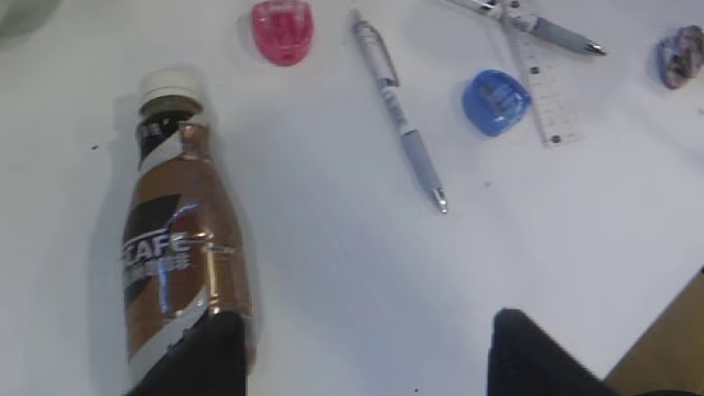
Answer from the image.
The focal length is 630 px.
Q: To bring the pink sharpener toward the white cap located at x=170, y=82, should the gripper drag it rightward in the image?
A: no
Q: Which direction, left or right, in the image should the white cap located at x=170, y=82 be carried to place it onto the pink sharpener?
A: right
